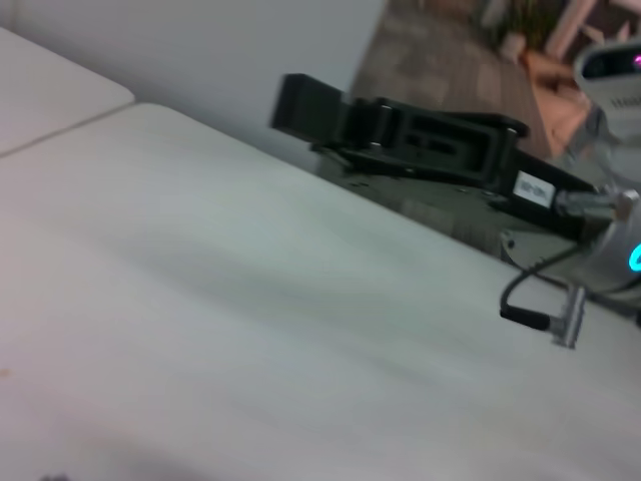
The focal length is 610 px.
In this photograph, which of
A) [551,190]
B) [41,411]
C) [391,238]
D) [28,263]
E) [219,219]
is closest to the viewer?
[551,190]

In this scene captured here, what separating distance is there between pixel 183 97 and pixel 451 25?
589.4cm

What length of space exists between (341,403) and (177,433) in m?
0.105

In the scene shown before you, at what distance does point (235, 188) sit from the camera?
557mm

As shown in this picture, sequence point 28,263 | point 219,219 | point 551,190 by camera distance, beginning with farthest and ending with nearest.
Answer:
1. point 219,219
2. point 28,263
3. point 551,190

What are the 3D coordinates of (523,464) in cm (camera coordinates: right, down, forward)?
(13.2, 13.9, 38.7)

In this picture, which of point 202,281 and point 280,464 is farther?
point 202,281

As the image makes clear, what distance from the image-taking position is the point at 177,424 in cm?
32.2

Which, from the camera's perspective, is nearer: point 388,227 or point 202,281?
point 202,281

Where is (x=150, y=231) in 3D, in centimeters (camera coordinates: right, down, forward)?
(-12.1, -0.9, 45.6)

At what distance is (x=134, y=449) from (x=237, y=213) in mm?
255

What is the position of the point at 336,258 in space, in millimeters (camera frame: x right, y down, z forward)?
(19, 12, 518)

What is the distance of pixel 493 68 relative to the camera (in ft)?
16.580

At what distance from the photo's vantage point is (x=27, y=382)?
311 millimetres

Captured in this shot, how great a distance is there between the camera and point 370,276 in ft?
1.679

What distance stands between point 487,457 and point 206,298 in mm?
206

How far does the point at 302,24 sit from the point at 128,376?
391 mm

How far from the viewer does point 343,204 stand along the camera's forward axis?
60.8cm

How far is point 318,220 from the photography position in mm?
562

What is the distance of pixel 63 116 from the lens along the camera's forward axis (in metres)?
0.554

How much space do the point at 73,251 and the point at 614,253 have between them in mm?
323

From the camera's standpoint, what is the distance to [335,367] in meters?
0.401

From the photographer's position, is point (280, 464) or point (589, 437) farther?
point (589, 437)
